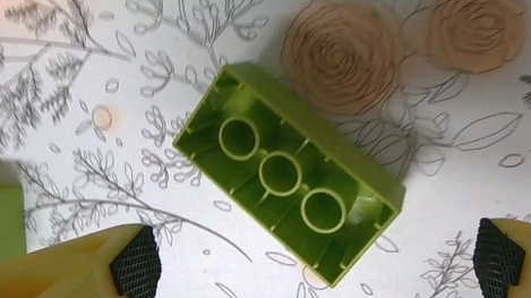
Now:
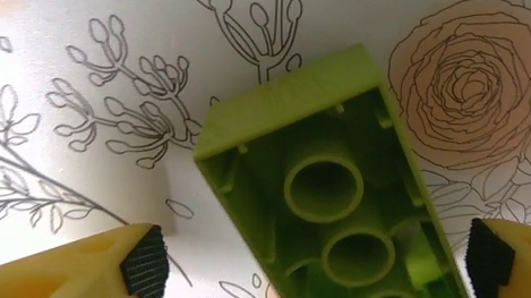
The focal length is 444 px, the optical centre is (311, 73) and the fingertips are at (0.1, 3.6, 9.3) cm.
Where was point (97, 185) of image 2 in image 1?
[178, 205]
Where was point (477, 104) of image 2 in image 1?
[347, 64]
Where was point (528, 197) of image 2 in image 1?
[429, 111]
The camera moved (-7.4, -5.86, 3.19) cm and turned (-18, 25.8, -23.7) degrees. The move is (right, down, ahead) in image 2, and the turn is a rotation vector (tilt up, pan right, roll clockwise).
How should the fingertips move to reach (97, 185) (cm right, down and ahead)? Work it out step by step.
Same point in image 1: (178, 205)
Lens distortion: small
With the camera's turn undone = (178, 205) rotated by (18, -25.8, 23.7) degrees = (-111, -51)
Disparity in y = -51 - 185 = -236 px
Pixels from centre = -51 - 73 = -124 px
Depth = (focal length · move down - pixels from centre · move ahead) / disparity = (444 · (-5.86) - (-124) · 3.19) / (-236) = (-2601.84 - (-395.56)) / (-236) = -2206.28 / (-236) = 9.3 cm
Right of the camera = (x - centre x) · depth / focal length = (97 - 311) · 9.3 / 444 = -4.5 cm
Down from the camera = (y - centre y) · depth / focal length = (185 - 73) · 9.3 / 444 = 2.3 cm
Offset = (right, down, depth) - fingertips = (-4.5, 2.3, 9.3) - (0.1, 3.6, 9.3) = (-4.6, -1.3, 0.0) cm
Between the fingers? maybe
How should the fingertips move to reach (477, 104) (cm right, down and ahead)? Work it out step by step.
Same point in image 1: (347, 64)
Lens distortion: small
With the camera's turn undone = (347, 64) rotated by (18, -25.8, 23.7) degrees = (172, -112)
Disparity in x = 172 - 477 = -305 px
Pixels from centre = 172 - 311 = -139 px
Depth = (focal length · move right - pixels from centre · move ahead) / disparity = (444 · (-7.4) - (-139) · 3.19) / (-305) = (-3285.6 - (-443.41)) / (-305) = -2842.19 / (-305) = 9.3 cm
Right of the camera = (x - centre x) · depth / focal length = (477 - 311) · 9.3 / 444 = 3.5 cm
Down from the camera = (y - centre y) · depth / focal length = (104 - 73) · 9.3 / 444 = 0.6 cm
Offset = (right, down, depth) - fingertips = (3.5, 0.6, 9.3) - (0.1, 3.6, 9.3) = (3.4, -3.0, 0.0) cm
Between the fingers? no
